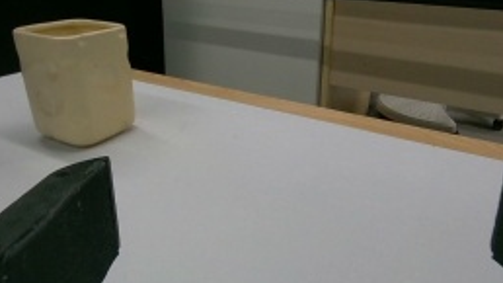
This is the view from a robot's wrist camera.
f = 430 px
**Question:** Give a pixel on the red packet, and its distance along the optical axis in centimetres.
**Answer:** I can't tell, because I don't see any red packet.

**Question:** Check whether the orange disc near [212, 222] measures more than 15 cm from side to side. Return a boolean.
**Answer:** This image doesn't seem to have an orange disc in it.

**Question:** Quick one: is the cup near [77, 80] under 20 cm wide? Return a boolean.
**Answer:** true

